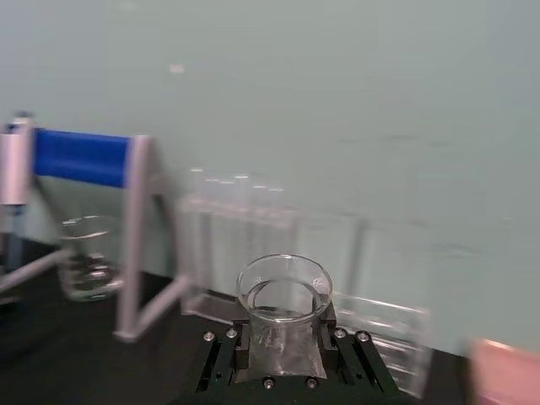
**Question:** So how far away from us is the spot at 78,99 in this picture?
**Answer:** about 21.8 in

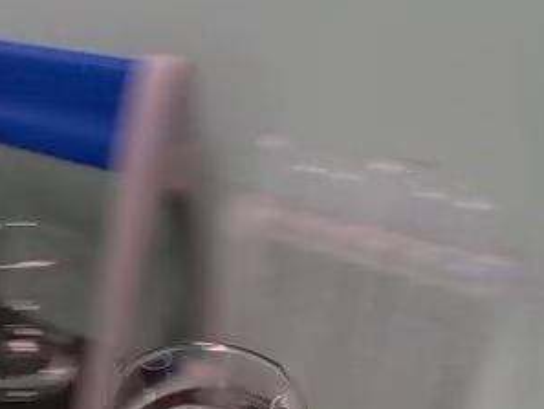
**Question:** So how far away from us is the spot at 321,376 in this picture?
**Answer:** about 20.2 in

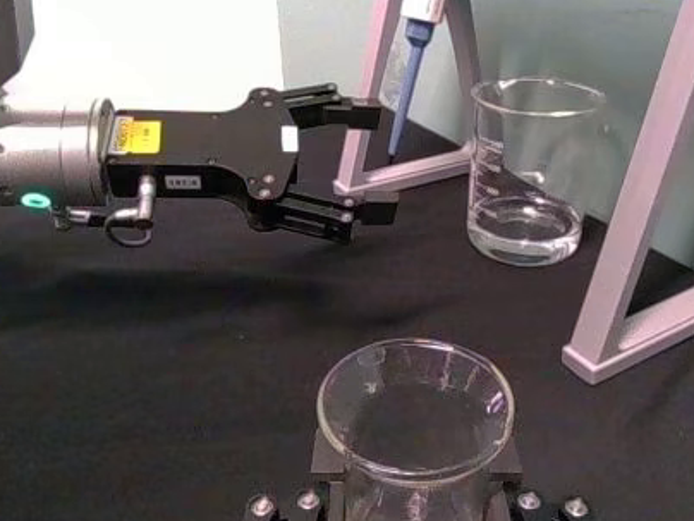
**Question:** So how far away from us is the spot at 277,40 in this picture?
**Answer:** about 40.4 in

